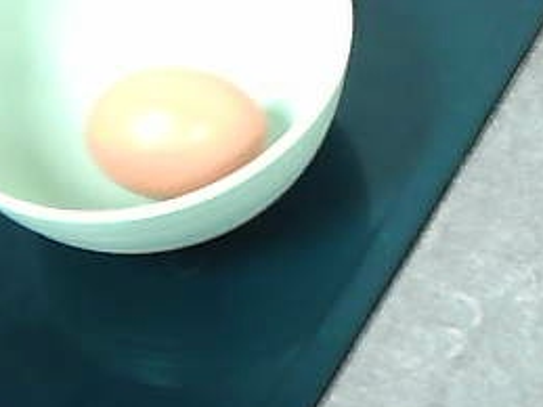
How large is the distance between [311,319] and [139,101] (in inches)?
3.41

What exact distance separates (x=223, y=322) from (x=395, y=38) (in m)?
0.127

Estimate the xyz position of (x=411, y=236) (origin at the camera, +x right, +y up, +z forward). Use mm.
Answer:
(45, -10, 302)

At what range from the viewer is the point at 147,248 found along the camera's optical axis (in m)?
0.276

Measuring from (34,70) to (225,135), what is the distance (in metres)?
0.082

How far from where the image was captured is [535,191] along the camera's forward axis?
12.24 inches

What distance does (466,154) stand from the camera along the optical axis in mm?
319

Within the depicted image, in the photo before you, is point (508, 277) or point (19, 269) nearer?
point (508, 277)

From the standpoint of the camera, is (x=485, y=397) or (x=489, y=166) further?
(x=489, y=166)

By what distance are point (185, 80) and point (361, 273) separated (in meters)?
0.082

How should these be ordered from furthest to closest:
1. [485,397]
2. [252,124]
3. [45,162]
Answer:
[45,162], [252,124], [485,397]

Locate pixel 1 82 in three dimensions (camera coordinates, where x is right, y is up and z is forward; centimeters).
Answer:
(-8.9, 4.0, 31.8)

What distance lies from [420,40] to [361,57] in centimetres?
2.2

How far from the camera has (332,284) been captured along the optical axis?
0.982 feet

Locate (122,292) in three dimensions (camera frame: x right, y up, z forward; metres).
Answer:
(-0.048, -0.029, 0.310)

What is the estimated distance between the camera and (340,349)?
285mm

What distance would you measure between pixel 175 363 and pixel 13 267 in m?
0.069

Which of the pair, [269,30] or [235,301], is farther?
[269,30]

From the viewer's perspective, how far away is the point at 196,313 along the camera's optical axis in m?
0.301

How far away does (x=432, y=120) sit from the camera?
328 mm

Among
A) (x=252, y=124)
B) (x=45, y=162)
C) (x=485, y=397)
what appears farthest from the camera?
(x=45, y=162)

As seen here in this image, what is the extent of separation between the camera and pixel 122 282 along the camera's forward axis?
12.28 inches

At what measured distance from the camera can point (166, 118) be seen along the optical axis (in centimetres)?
29.1
